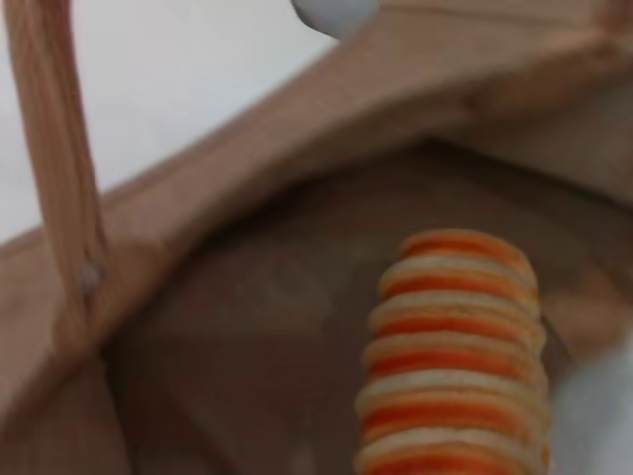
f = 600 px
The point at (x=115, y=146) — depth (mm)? ~421 mm.
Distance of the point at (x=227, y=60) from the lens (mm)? ~464 mm.
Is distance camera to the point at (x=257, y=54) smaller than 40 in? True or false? True.
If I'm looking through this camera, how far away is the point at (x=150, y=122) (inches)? ~17 in.
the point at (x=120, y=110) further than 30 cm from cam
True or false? True.
